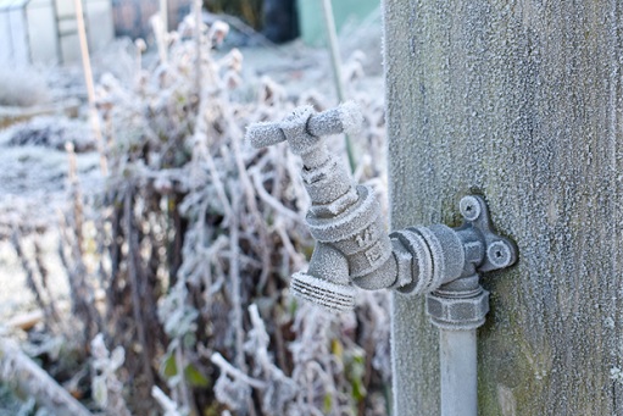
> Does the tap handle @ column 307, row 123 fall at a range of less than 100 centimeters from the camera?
Yes
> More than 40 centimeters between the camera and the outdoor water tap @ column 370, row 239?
Yes
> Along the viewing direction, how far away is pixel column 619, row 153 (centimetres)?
46.7 centimeters
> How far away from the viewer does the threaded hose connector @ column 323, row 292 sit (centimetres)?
49.3 centimeters
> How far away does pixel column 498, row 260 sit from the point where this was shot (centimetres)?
51.7 centimeters
